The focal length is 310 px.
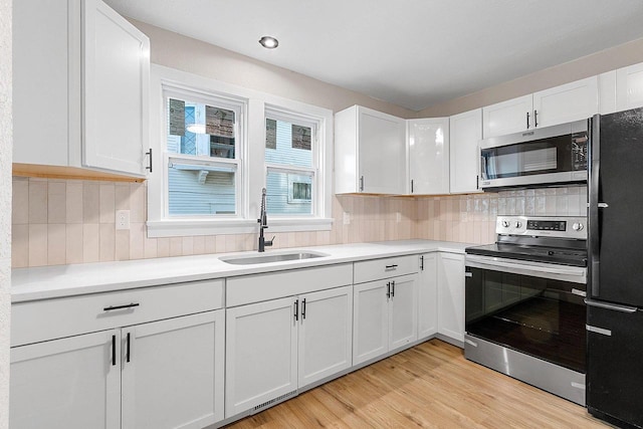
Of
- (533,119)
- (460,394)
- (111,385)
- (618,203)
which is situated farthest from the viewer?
(533,119)

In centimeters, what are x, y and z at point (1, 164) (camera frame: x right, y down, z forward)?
(-40, -6, 39)

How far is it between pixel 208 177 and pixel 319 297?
129 centimetres

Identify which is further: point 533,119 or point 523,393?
point 533,119

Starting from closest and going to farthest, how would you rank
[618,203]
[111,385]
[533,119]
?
[111,385]
[618,203]
[533,119]

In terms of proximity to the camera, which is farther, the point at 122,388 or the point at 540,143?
the point at 540,143

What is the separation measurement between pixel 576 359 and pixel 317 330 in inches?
64.7

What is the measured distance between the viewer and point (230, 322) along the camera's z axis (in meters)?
1.73

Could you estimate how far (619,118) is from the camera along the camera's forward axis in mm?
1767

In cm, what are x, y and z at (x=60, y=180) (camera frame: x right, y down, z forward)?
(-152, -20, 181)

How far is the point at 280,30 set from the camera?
2.16 metres

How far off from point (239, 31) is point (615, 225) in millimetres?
2633

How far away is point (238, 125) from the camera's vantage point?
2.58 metres

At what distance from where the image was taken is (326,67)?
2.71 meters

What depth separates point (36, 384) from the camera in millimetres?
1248

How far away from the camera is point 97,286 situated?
1.35m

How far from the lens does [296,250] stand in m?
2.63

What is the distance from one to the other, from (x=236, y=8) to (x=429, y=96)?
7.35 ft

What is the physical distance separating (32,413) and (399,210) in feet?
10.8

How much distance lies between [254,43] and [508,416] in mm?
3004

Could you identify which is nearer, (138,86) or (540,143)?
(138,86)

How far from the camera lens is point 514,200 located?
2.88 meters

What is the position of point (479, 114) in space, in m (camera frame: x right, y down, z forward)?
(1.46, -0.93, 2.88)
